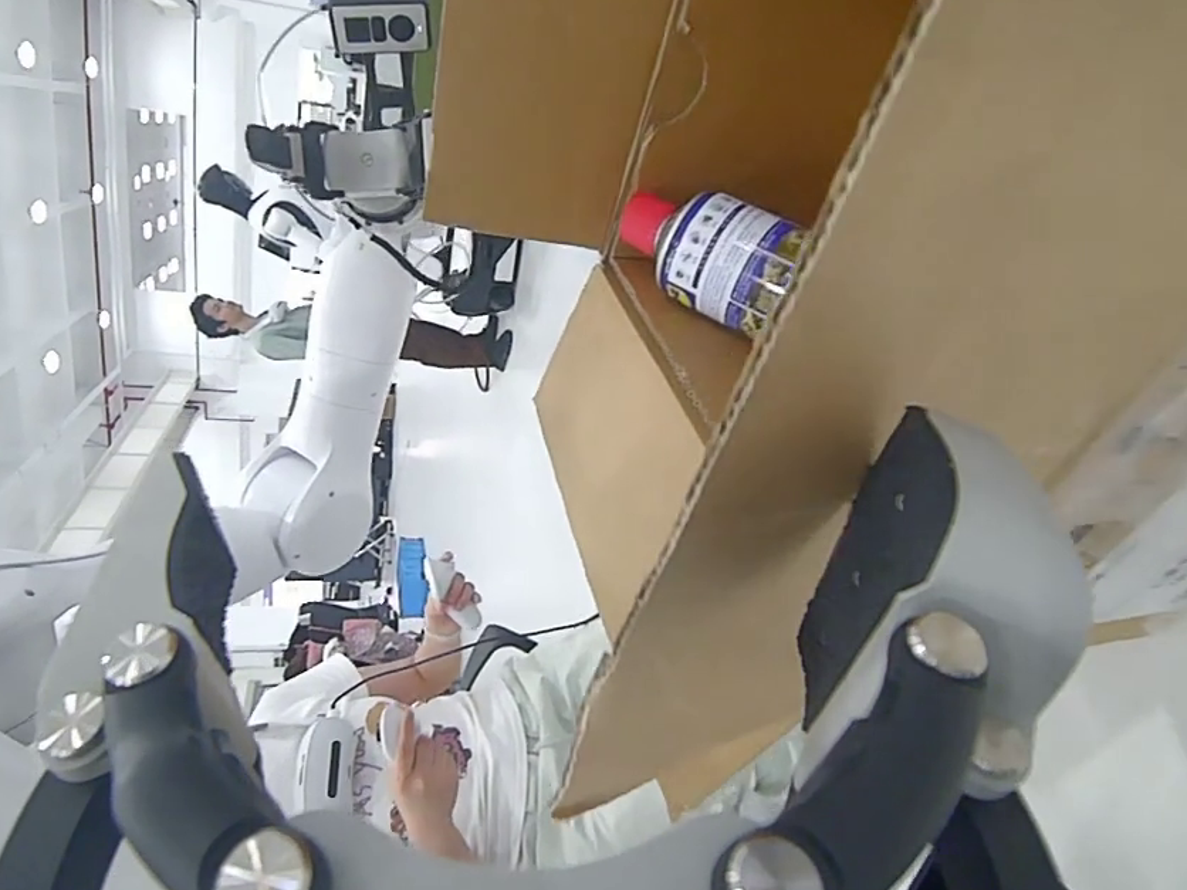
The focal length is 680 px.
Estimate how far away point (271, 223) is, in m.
2.72
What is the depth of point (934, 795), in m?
0.06
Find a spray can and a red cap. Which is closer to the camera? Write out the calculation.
Spray can: at (721, 256), depth ≈ 35.8 cm
Red cap: at (646, 213), depth ≈ 40.0 cm
Compare the depths: 35.8 < 40.0
Closer: spray can
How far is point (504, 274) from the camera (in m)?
3.34
